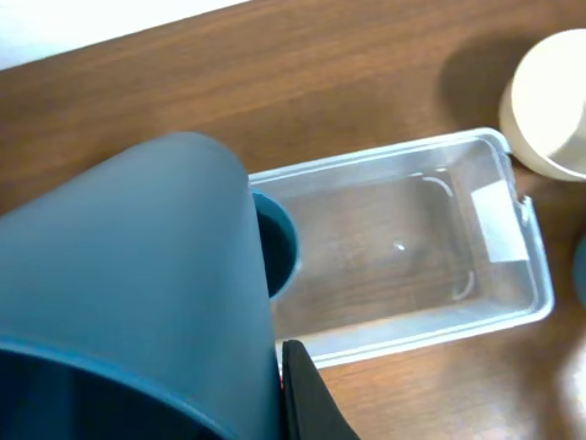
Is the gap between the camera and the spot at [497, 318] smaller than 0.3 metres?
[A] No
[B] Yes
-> A
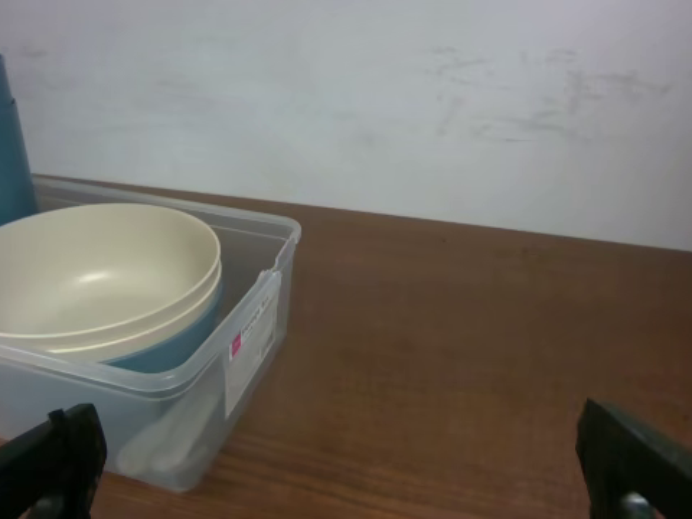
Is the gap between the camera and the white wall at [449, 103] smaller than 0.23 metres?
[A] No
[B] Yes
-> A
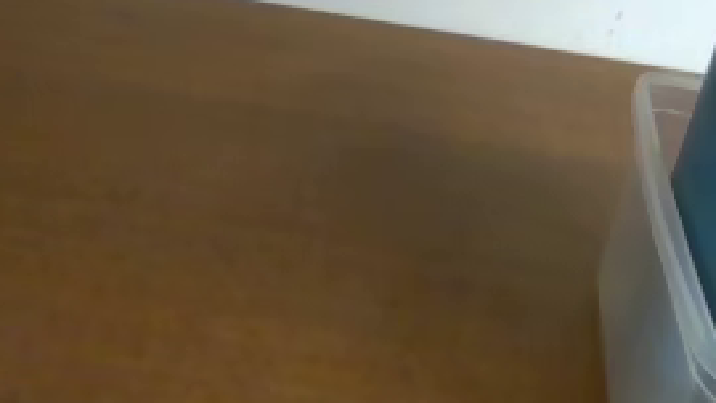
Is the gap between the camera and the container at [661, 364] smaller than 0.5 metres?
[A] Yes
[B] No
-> A
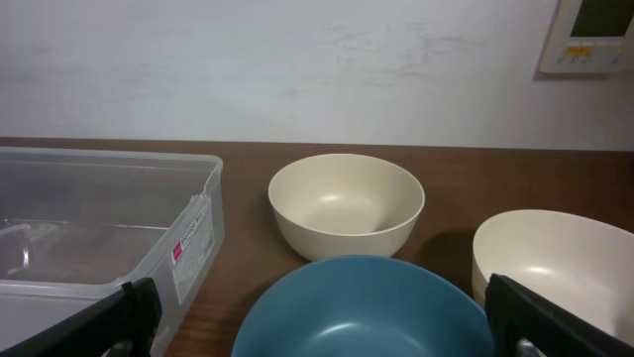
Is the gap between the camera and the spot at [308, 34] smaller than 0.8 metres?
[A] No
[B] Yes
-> B
